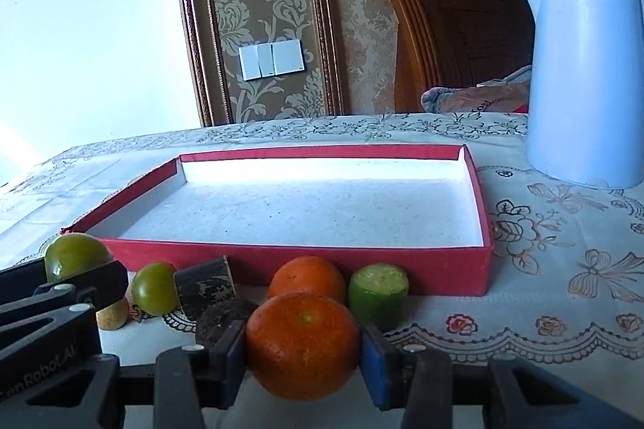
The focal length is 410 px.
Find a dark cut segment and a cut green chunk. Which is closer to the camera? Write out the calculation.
Dark cut segment: pixel (204, 286), depth ≈ 23.1 cm
Cut green chunk: pixel (378, 296), depth ≈ 20.4 cm
Compare the depths: 20.4 < 23.1
Closer: cut green chunk
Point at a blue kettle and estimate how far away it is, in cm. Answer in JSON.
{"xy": [602, 74], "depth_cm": 29.6}
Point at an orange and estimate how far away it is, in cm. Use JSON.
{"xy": [302, 345], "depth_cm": 12.3}
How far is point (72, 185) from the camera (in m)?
0.555
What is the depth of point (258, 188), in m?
0.420
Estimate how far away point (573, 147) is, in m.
0.342
